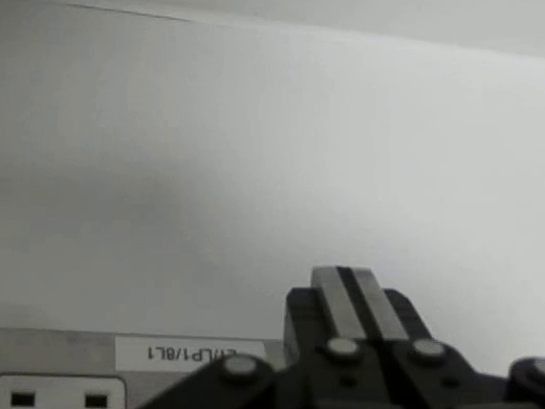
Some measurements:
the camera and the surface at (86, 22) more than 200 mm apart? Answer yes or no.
yes

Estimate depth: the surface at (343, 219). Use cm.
I'd estimate 29.1 cm.

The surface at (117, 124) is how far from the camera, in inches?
Roughly 11.2 in.

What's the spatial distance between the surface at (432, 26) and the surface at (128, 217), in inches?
About 7.4 in apart.

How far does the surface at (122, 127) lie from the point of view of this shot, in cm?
Depth: 28.5 cm.

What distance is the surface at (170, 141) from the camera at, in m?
That's 0.288 m.

